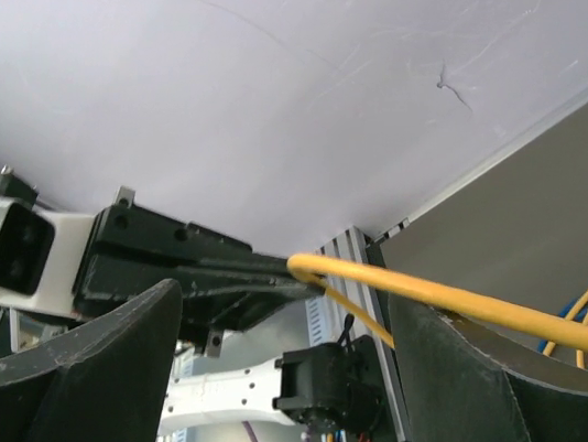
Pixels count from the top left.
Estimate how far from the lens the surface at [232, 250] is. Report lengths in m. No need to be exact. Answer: It's about 0.23 metres away.
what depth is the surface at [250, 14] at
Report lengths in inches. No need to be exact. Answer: Approximately 20 inches.
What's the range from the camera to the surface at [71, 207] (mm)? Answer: Depth: 700 millimetres.
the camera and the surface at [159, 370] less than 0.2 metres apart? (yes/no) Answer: Yes.
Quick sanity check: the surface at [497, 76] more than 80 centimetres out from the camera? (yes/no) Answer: No.
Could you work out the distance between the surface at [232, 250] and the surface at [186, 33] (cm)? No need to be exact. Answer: The distance is about 39 centimetres.
